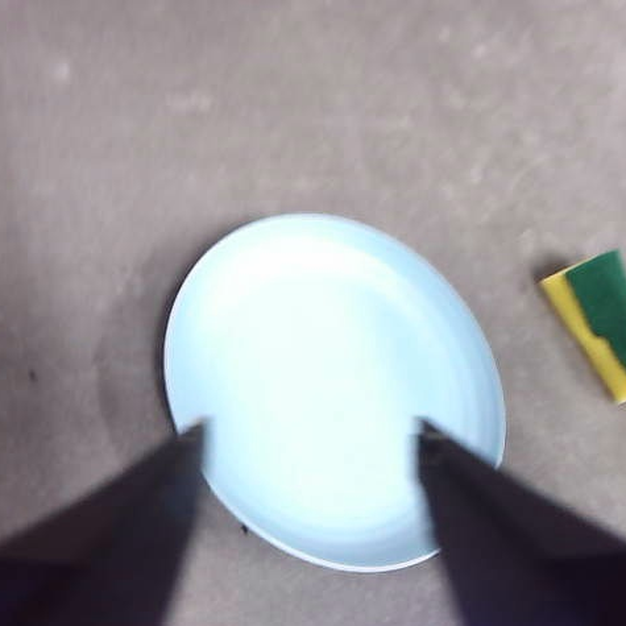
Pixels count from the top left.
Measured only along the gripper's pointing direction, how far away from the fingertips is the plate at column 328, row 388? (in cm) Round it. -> 19
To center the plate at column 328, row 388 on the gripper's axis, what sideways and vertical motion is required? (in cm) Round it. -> right: 1, down: 8
